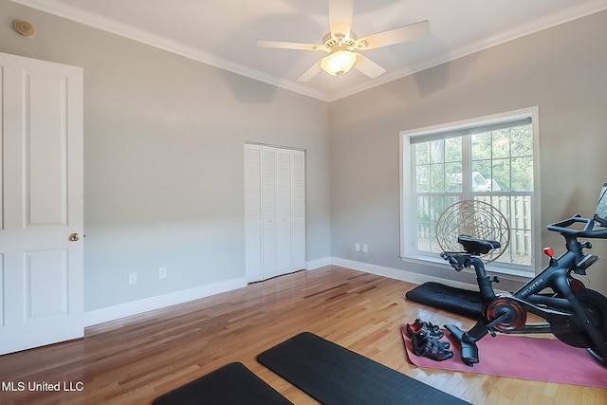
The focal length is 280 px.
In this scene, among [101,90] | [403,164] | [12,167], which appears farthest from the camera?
[403,164]

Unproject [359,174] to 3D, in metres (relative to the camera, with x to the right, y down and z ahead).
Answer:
(0.88, -0.43, 4.40)

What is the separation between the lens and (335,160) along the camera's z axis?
4.77 meters

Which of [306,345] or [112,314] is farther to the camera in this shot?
[112,314]

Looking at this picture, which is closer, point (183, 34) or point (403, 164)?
point (183, 34)

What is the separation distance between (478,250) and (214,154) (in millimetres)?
2935

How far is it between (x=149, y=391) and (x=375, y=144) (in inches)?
148

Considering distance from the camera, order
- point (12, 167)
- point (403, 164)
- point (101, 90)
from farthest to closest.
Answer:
point (403, 164) > point (101, 90) > point (12, 167)

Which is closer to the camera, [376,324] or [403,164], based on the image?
[376,324]

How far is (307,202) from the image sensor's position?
4562mm

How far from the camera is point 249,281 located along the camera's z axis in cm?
387

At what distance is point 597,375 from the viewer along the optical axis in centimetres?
182

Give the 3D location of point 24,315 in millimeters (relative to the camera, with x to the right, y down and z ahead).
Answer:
(-2195, 887, 2207)

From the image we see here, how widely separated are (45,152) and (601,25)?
4.91 metres

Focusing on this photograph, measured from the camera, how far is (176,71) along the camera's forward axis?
3156mm

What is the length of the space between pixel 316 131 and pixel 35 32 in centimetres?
337

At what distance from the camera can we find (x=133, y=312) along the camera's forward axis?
288 centimetres

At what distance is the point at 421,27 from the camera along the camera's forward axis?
6.53 feet

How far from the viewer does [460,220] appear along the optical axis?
3449 millimetres

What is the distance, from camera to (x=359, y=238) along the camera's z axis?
4410mm

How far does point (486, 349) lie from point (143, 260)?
3.23 meters

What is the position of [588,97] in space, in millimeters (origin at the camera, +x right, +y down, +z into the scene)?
(2607, -963, 2568)

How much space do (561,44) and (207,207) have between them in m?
4.02
